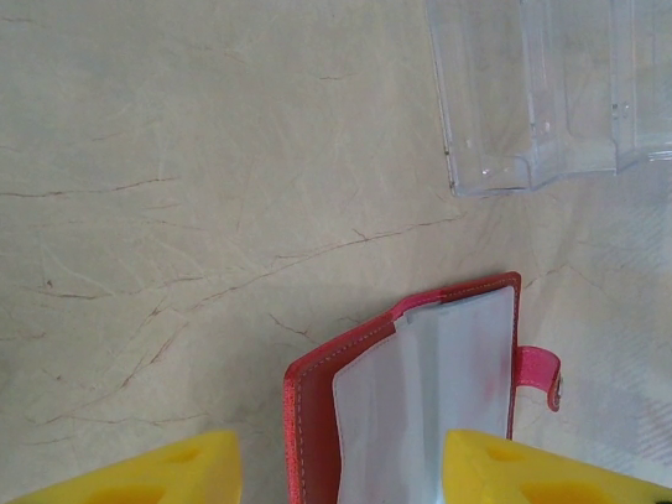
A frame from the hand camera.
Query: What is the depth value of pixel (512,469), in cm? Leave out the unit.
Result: 7.1
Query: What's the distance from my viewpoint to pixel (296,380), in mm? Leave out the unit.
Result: 133
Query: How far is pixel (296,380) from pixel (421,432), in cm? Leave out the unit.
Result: 7.1
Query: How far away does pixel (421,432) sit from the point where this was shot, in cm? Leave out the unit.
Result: 17.9
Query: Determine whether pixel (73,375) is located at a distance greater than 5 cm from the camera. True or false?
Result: true
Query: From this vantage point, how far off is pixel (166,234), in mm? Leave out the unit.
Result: 123
